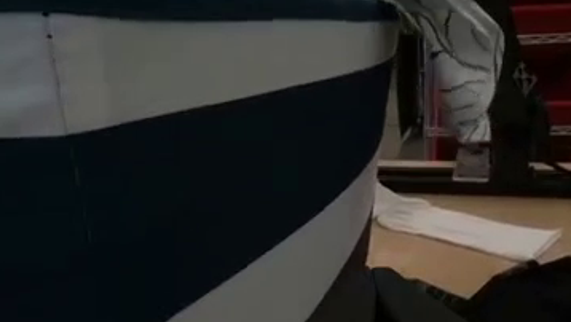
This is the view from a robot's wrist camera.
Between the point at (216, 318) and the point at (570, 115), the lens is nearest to the point at (216, 318).
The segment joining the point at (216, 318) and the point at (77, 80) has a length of 100 mm.
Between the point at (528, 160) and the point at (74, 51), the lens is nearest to the point at (74, 51).
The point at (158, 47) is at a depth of 137 mm.
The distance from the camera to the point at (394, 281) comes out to 94 mm.
